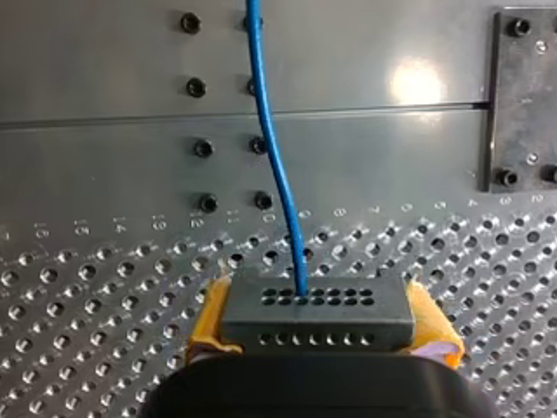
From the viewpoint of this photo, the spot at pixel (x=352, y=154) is 29.0 cm away.
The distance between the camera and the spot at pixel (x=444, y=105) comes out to 29.0 cm.
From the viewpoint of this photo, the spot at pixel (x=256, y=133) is 28.2 cm away.
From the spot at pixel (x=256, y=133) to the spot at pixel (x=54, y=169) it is 10.5 cm.
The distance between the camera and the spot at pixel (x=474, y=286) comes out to 31.8 cm.
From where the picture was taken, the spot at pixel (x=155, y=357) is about 31.0 cm away.
